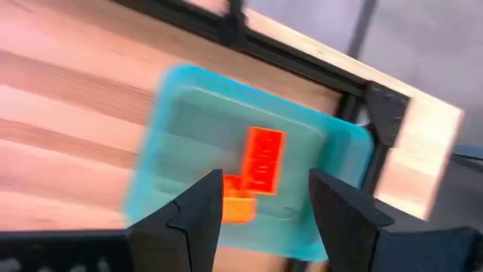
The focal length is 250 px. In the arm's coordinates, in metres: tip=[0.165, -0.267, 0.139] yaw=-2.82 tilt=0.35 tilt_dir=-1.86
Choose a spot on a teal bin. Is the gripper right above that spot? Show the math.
Teal bin: at (189, 106)
Going straight down, the gripper lands at: (226, 143)
Error right in the picture ≈ -0.038 m
Error up in the picture ≈ 0.038 m
Picture right, in the arm's axes = (cos(yaw), sin(yaw)) = (cos(-2.82), sin(-2.82)) = (-0.949, -0.316)
Picture up, in the arm's axes = (-sin(yaw), cos(yaw)) = (0.316, -0.949)
Move = error right · picture right + error up · picture up = -0.038 · (-0.949, -0.316) + 0.038 · (0.316, -0.949) = (0.048, -0.024) m
New position = tip + move = (0.165, -0.267) + (0.048, -0.024) = (0.213, -0.291) m
Distance to move = √(0.048² + (-0.024)²) = 0.054 m
Lined up (within 0.02 m)? 0.054 ≥ 0.02, so no
